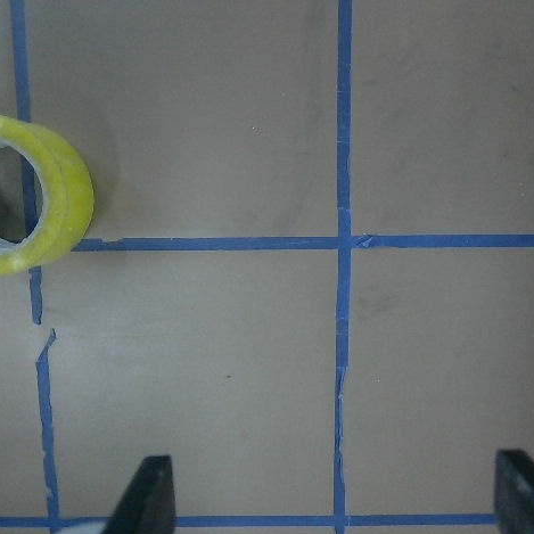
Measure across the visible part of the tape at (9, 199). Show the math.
True size ≈ 10.5 cm
Edge pixels: (9, 118), (9, 273)
Size in the image = 273 - 118 = 155 px
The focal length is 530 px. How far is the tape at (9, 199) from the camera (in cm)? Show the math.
Distance = focal length × true size / size in the image = 530 × 10.5 / 155 = 35.9 cm
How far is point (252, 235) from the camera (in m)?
0.416
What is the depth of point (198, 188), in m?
0.410
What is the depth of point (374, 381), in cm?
43.5
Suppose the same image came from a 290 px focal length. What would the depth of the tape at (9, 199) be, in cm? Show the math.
Distance = focal length × true size / size in the image = 290 × 10.5 / 155 = 19.6 cm
